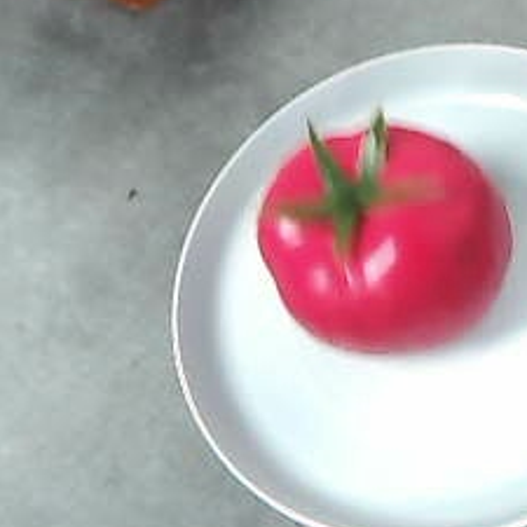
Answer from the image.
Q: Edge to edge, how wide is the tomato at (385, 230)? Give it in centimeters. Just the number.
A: 8.1
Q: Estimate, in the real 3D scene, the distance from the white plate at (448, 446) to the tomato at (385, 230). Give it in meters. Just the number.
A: 0.079
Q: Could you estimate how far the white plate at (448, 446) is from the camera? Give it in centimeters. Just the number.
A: 35.1
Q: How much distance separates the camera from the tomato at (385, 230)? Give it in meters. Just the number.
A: 0.325
